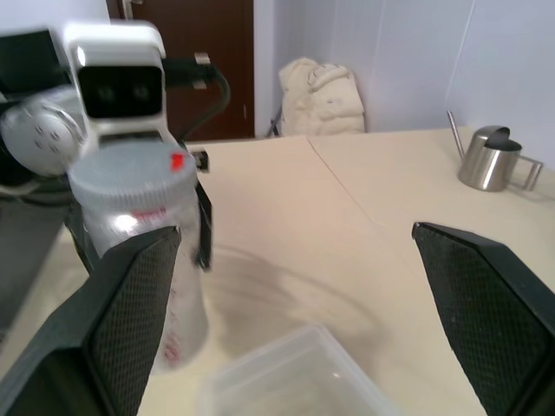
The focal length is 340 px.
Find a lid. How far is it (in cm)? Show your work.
Location: (120, 186)
Opposite edges: (68, 175), (196, 175)
Apparent size = 196 − 68 = 128 px
Physical size ≈ 4.9 cm
Distance = focal length × physical size ÷ apparent size = 340 × 4.9 ÷ 128 = 13.0 cm
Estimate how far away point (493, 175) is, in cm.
53.2
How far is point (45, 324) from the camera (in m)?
0.059
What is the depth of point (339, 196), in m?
0.514
